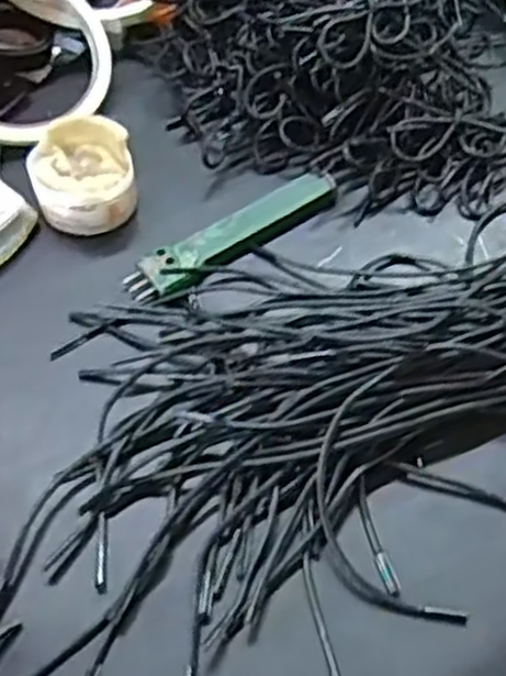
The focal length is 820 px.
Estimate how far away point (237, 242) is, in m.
0.374
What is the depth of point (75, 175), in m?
0.359
